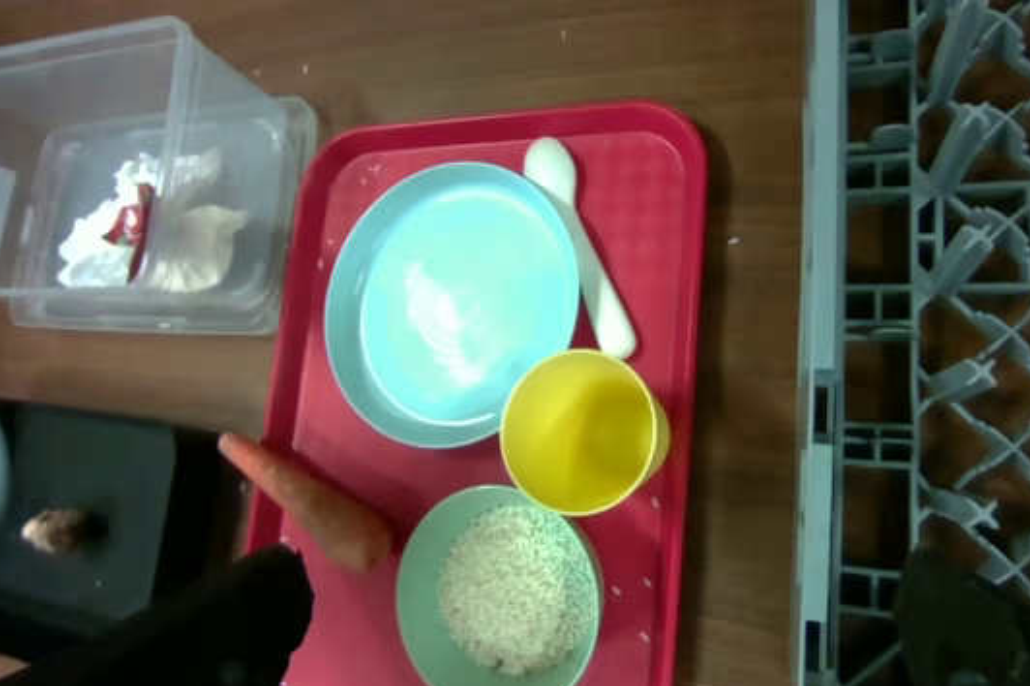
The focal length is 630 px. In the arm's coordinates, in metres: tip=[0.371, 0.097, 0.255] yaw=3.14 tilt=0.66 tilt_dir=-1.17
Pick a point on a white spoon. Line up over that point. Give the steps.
White spoon: pixel (550, 171)
Spot straight below the gripper: (739, 493)
Error right in the image ≈ -0.109 m
Error up in the image ≈ 0.197 m
Image right, in the arm's axes = (cos(yaw), sin(yaw)) = (cos(3.14), sin(3.14)) = (-1.000, 0.002)
Image up, in the arm's axes = (-sin(yaw), cos(yaw)) = (-0.002, -1.000)
Move = error right · image right + error up · image up = -0.109 · (-1.000, 0.002) + 0.197 · (-0.002, -1.000) = (0.109, -0.197) m
Target = tip + move = (0.371, 0.097) + (0.109, -0.197) = (0.480, -0.100) m
Length of the move = √(0.109² + (-0.197)²) = 0.225 m
Lined up already (within 0.02 m)? 0.225 ≥ 0.02, so no
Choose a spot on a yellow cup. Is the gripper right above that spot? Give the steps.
Yellow cup: pixel (585, 423)
Spot straight below the gripper: (739, 493)
Error right in the image ≈ -0.084 m
Error up in the image ≈ 0.038 m
Image right, in the arm's axes = (cos(yaw), sin(yaw)) = (cos(3.14), sin(3.14)) = (-1.000, 0.002)
Image up, in the arm's axes = (-sin(yaw), cos(yaw)) = (-0.002, -1.000)
Move = error right · image right + error up · image up = -0.084 · (-1.000, 0.002) + 0.038 · (-0.002, -1.000) = (0.084, -0.038) m
Target = tip + move = (0.371, 0.097) + (0.084, -0.038) = (0.455, 0.059) m
Length of the move = √(0.084² + (-0.038)²) = 0.092 m
Lined up (within 0.02 m)? 0.092 ≥ 0.02, so no
